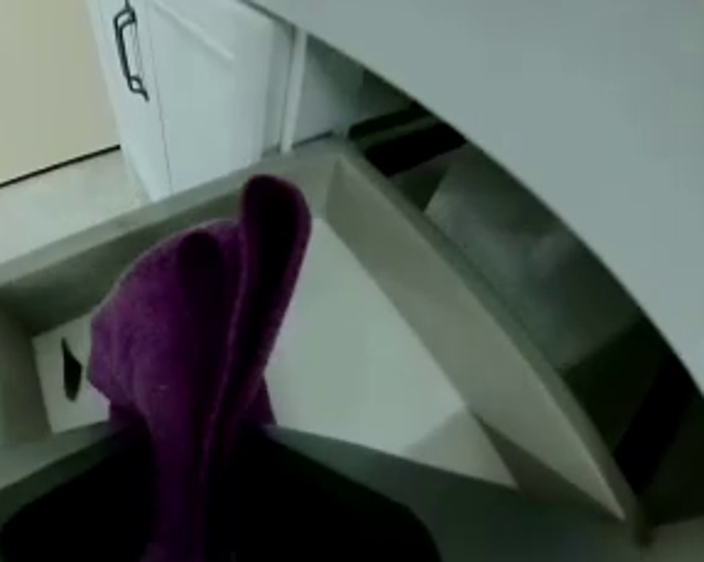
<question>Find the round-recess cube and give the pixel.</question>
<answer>I don't see any round-recess cube in this image.</answer>
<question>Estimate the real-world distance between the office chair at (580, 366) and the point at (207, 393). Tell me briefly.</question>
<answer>I can't see the office chair here.</answer>
